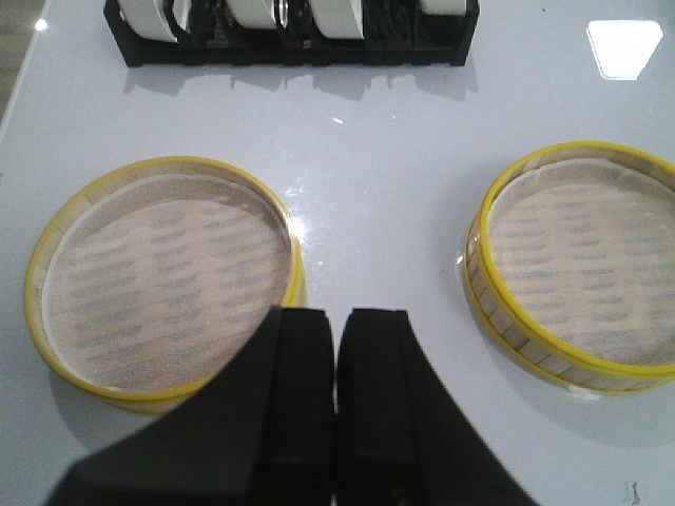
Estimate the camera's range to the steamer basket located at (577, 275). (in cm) about 45 cm
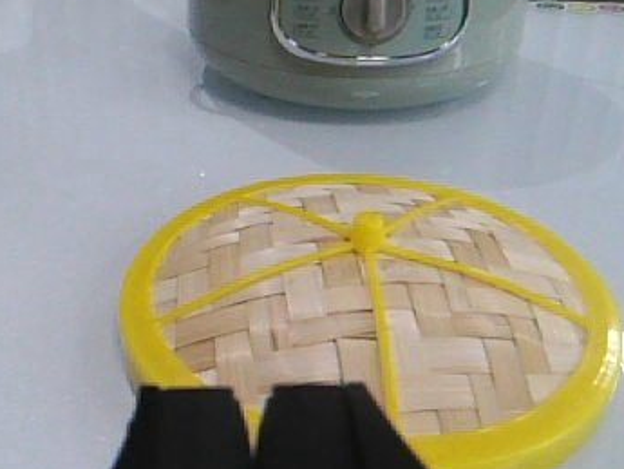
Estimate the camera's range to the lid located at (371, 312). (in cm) about 36 cm
